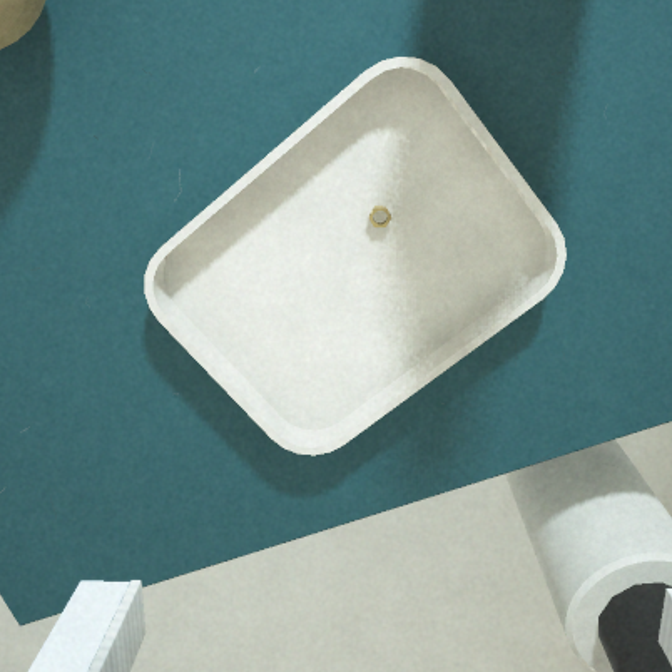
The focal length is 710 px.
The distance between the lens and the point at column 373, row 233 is 34.4 cm.
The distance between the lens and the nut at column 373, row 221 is 33.7 cm.
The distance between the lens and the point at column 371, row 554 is 129.1 cm.
